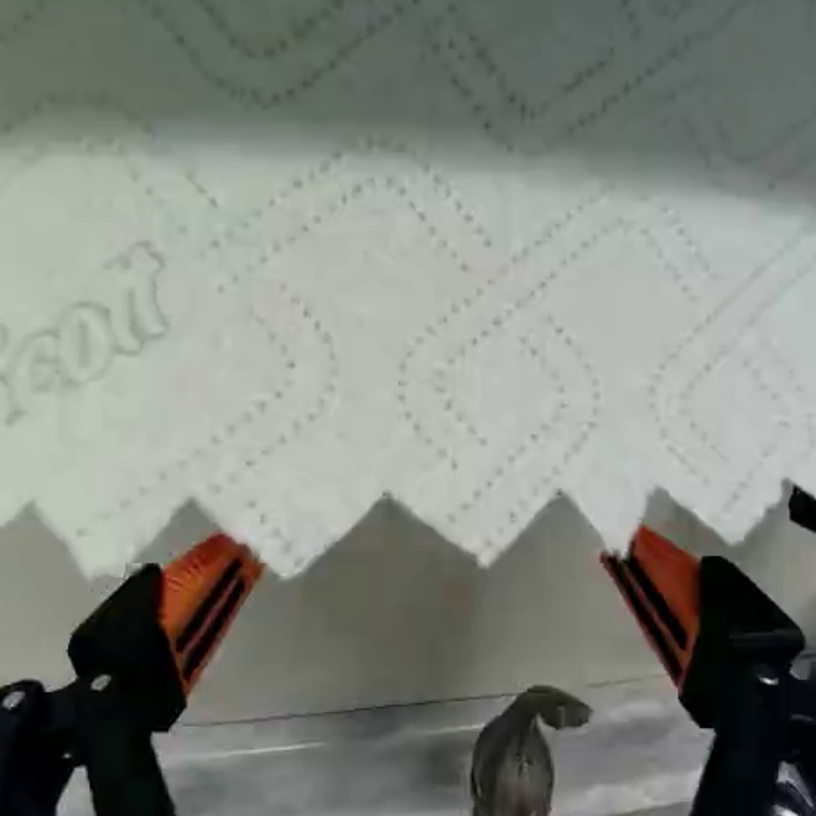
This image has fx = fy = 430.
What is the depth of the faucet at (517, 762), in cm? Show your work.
Actual size ≈ 4.4 cm
Edge pixels: (476, 746), (552, 777)
Size in pixels = √((552 - 476)² + (777 - 746)²) = 82 px
Depth = focal length · actual size / size in pixels = 430 · 4.4 / 82 = 23.1 cm
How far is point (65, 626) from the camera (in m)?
0.29
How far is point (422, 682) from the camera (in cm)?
35.7
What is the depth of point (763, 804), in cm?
7.8
